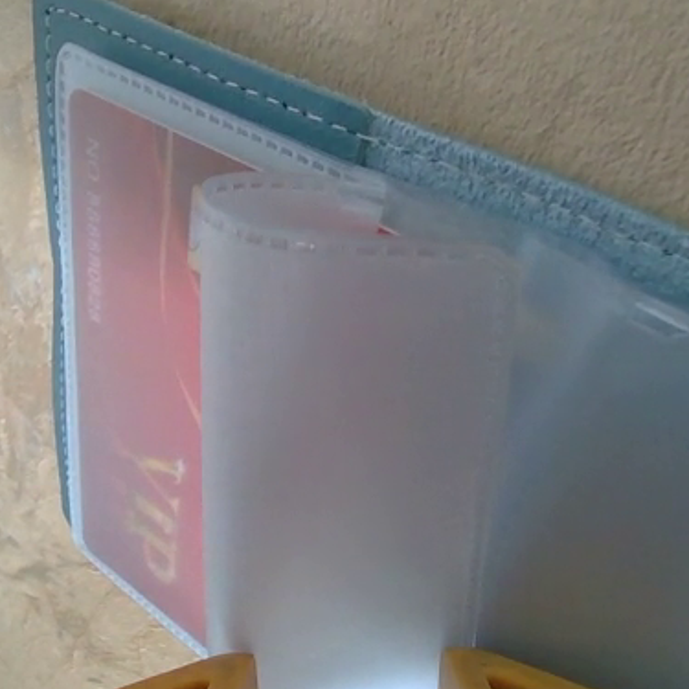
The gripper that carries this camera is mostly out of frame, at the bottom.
Test item: indicate whether the red credit card located at (138, 169) is located left or right of the gripper.
left
Ignoring left-right and up-down, how far ahead of the fingers along the gripper's axis is the red credit card located at (138, 169)? Measure in millimetres. Leave out the unit.
27
how far left or right do the fingers have to go to be in line with the wallet located at (405, 397)
Measure in millimetres. Leave out the unit. Use signs: + is left.
-5
Up-down offset from the TCP line to the red credit card located at (138, 169), per the wrist camera? Measure in millimetres. Leave out the unit. Use signs: + is up.
+60
Camera distance of the wallet located at (405, 397)? Measure in millimetres. Leave out the unit.
71
